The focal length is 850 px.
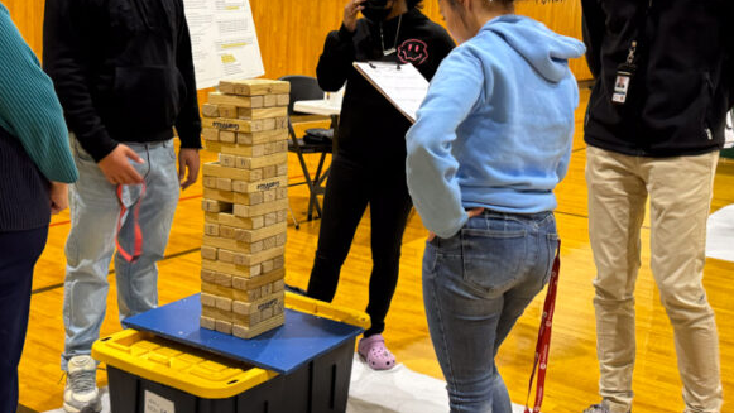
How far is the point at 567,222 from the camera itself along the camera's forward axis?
602 cm

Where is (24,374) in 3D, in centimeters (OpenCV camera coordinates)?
(-125, 61, 309)

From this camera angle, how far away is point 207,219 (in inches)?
100

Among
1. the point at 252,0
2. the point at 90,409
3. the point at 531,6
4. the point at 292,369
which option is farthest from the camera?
the point at 531,6

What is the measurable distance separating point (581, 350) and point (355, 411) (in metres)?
1.20

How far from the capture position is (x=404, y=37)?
9.89 feet

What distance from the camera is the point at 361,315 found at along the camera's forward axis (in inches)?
108

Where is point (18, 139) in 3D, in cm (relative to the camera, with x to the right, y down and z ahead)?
(-61, -12, 145)

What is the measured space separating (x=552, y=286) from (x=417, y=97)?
878mm

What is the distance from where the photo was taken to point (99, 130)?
245 centimetres

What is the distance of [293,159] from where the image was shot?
25.5 feet

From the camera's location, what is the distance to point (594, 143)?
2.71m

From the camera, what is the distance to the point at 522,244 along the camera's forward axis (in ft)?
6.08

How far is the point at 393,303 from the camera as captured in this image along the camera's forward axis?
4.10 m

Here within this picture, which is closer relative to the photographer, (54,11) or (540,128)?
(540,128)

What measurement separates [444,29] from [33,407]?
1.89 meters

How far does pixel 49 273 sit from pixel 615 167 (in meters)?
2.86

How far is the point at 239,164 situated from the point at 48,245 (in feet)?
8.68

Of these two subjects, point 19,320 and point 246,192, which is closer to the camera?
point 19,320

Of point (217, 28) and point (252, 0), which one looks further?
point (252, 0)

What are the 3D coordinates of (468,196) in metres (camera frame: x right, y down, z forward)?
(0.22, -0.02, 1.83)

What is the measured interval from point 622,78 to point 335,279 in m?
1.24

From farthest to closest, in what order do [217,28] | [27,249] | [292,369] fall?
[217,28]
[292,369]
[27,249]
